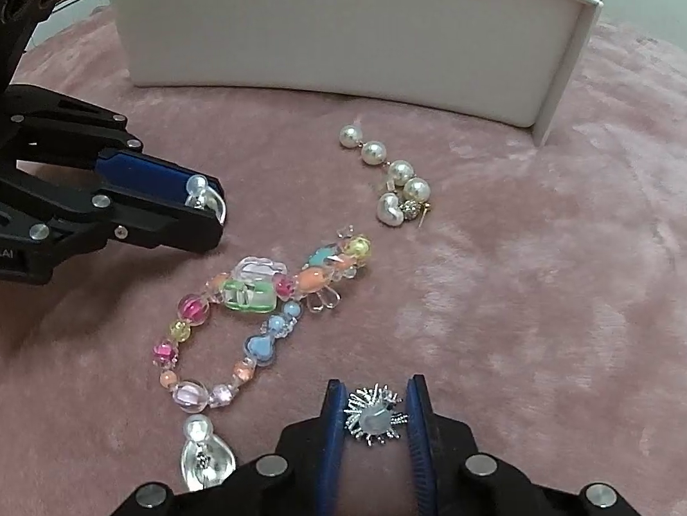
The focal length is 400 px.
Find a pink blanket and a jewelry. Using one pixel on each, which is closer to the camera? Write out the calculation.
Pink blanket: pixel (654, 304), depth: about 13.7 cm
Jewelry: pixel (372, 419), depth: about 11.4 cm
Depths: 11.4 < 13.7
Closer to the camera: jewelry
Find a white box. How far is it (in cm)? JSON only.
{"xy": [383, 10], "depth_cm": 16.6}
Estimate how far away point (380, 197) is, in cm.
16.9
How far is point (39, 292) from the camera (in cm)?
13.4
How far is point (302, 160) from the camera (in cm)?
18.2
